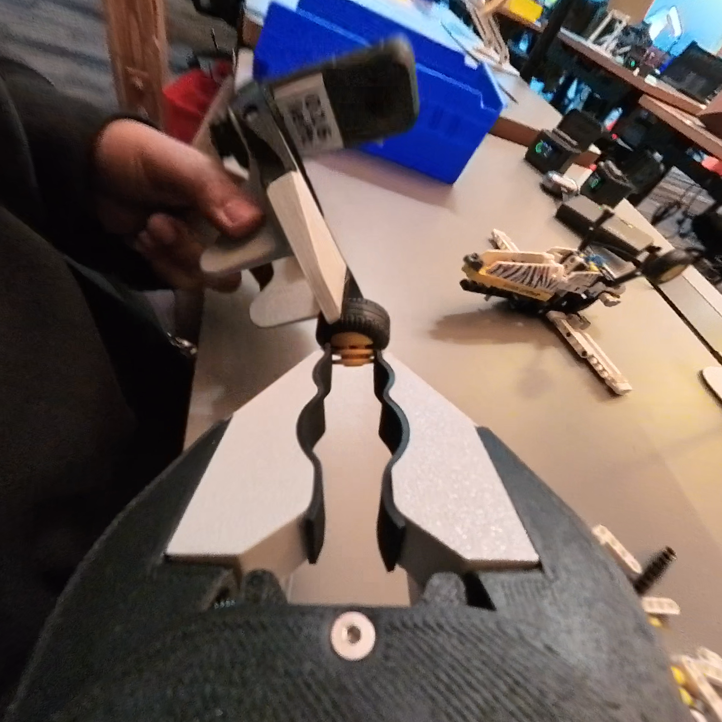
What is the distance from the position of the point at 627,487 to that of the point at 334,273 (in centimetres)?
27.9

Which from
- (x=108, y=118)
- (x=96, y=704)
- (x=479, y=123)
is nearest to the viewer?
(x=96, y=704)

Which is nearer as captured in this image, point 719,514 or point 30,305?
point 30,305

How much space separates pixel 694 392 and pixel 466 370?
0.28 m

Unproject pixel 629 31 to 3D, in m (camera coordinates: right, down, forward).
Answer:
(1.513, -1.838, 2.219)

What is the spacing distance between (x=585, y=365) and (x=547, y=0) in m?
6.57

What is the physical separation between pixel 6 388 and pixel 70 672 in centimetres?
14.3

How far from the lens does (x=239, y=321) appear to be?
25.5cm

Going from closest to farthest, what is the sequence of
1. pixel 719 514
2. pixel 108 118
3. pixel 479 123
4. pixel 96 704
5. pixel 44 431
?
1. pixel 96 704
2. pixel 44 431
3. pixel 108 118
4. pixel 719 514
5. pixel 479 123

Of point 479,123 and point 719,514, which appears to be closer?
point 719,514

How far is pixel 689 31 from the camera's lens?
535.0 cm

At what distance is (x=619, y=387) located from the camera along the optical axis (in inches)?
13.15

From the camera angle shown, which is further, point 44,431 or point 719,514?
point 719,514

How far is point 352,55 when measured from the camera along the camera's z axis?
21.1cm

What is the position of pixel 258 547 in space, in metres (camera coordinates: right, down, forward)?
(-0.018, 0.033, 0.062)

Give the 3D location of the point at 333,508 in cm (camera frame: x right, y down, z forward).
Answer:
(-1.5, 8.1, 19.3)

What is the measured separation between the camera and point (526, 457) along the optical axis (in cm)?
25.9

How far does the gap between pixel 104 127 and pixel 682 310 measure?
66.6cm

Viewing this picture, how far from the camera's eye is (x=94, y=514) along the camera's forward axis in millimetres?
159

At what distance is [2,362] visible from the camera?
0.14m

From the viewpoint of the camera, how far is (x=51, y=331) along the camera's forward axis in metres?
0.17

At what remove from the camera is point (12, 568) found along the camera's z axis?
12.8 centimetres

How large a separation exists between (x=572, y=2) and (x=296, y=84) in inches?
64.93
